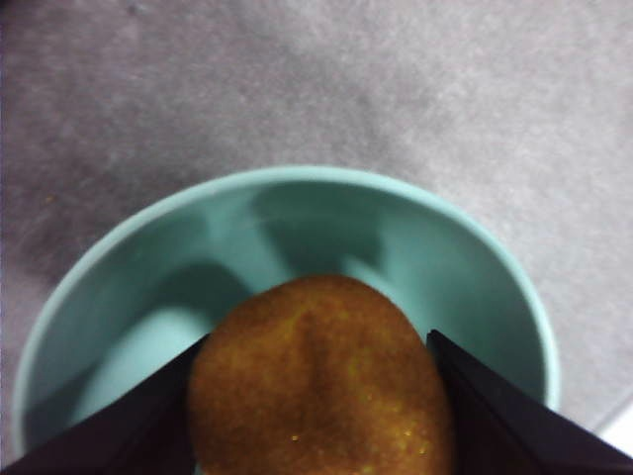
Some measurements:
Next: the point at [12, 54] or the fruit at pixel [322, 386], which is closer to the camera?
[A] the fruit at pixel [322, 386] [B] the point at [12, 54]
[A]
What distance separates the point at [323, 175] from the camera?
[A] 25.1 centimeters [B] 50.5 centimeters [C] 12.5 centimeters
[C]
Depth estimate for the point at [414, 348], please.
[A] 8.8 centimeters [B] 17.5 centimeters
[A]
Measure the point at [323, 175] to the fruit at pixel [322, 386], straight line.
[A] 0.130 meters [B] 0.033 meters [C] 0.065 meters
[C]
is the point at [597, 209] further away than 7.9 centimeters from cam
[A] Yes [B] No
[A]
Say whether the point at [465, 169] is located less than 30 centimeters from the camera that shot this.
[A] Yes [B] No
[A]
